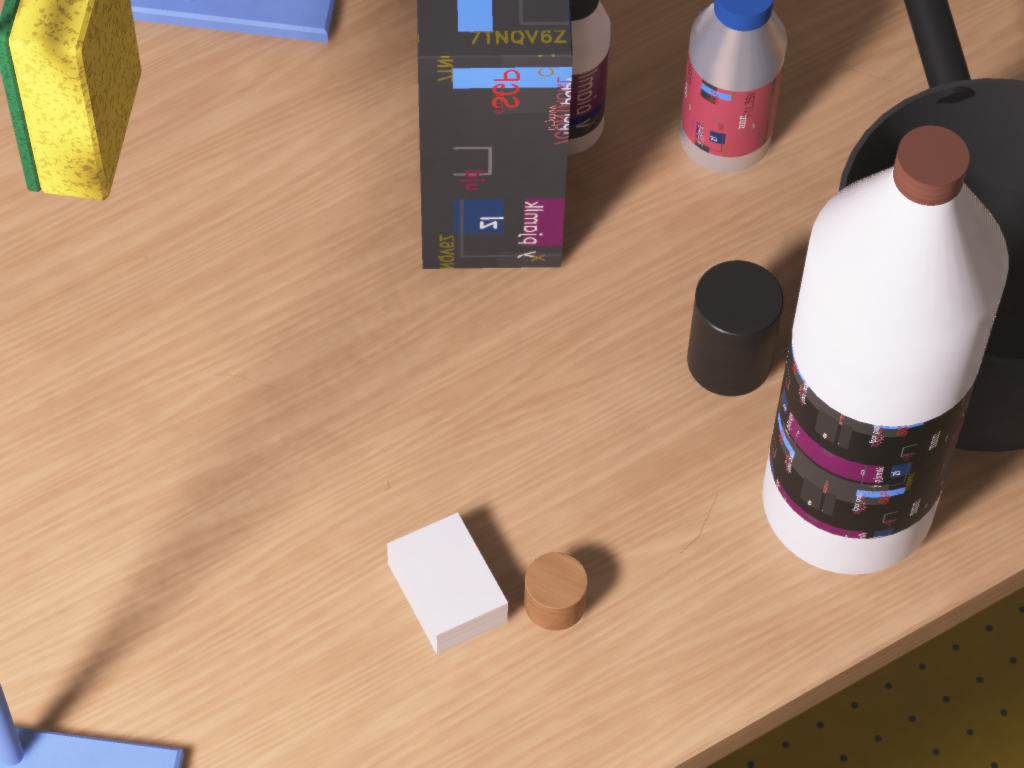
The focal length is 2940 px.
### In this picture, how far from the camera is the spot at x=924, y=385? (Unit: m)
Roughly 1.31 m

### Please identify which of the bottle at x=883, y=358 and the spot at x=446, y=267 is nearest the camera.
The bottle at x=883, y=358

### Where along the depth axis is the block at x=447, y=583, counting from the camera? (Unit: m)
Roughly 1.45 m

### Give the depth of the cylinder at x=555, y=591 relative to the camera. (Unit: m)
Roughly 1.44 m

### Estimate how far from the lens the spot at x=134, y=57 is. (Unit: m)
Roughly 1.31 m

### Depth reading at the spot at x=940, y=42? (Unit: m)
Roughly 1.52 m

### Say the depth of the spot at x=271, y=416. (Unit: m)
Roughly 1.52 m

